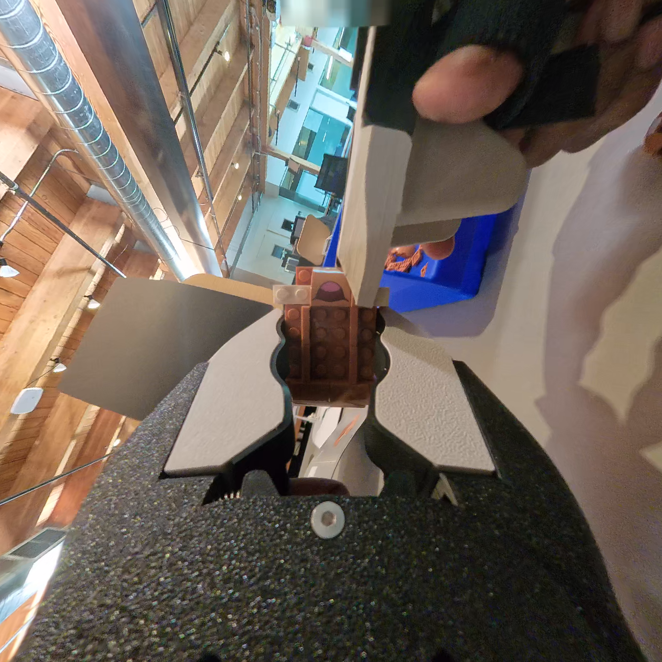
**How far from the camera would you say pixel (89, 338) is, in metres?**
0.627 metres.

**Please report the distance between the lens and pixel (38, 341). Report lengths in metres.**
2.787 metres.

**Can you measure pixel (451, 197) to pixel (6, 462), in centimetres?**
514.6 centimetres.

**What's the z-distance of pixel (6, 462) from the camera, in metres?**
3.206 metres.

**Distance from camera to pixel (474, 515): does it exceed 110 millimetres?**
Nope.

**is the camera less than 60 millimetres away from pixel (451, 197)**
Nope.

